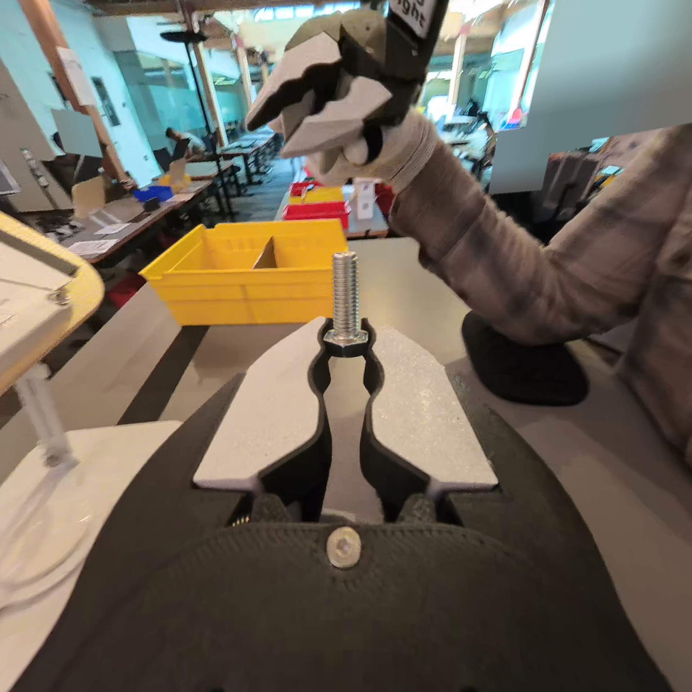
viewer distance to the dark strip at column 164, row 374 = 0.402 m.
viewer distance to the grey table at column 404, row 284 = 0.571 m.
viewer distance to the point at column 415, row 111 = 0.273 m.
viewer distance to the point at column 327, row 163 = 0.237 m.
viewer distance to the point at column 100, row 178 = 2.116 m.
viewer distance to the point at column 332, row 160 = 0.241 m.
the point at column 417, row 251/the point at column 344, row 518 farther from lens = The point at column 417, row 251.
